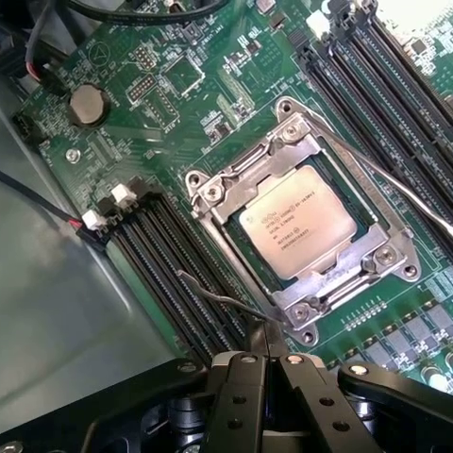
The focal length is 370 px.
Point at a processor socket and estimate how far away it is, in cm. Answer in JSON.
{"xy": [296, 224], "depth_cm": 16.7}
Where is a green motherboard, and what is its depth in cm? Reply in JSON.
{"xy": [193, 90], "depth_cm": 18.2}
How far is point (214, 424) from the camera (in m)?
0.075
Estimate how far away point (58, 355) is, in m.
0.138
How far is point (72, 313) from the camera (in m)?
0.157
